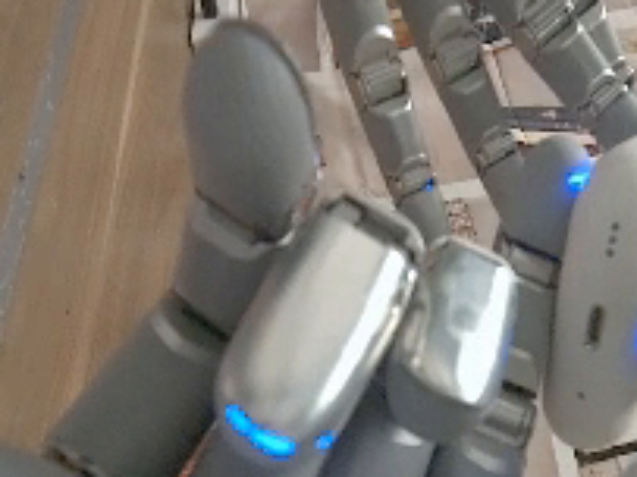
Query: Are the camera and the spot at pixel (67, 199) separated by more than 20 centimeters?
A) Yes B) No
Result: A
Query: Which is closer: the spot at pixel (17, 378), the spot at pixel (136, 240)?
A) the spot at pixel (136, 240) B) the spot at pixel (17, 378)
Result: B
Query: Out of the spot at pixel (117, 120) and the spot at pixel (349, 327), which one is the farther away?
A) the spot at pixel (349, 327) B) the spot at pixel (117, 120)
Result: B
